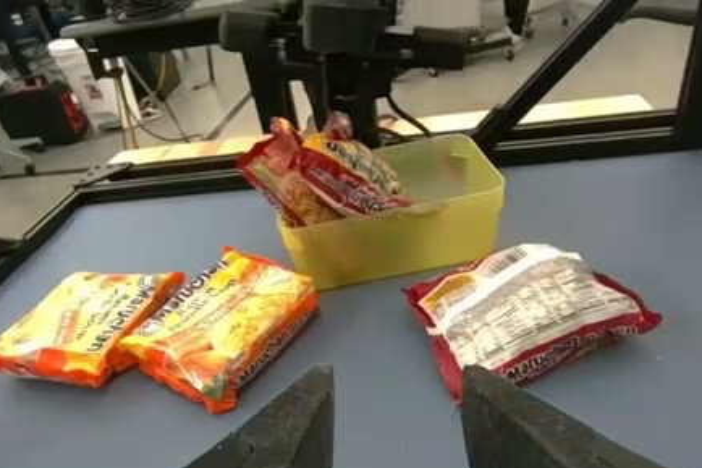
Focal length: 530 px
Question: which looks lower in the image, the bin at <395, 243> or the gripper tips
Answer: The gripper tips.

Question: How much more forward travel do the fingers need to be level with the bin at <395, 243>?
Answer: Approx. 328 mm.

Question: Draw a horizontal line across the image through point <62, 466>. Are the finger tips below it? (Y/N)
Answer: N.

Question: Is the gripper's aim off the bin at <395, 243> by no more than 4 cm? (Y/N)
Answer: N

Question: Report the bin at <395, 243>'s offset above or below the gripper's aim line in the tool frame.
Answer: Down: 52 mm.

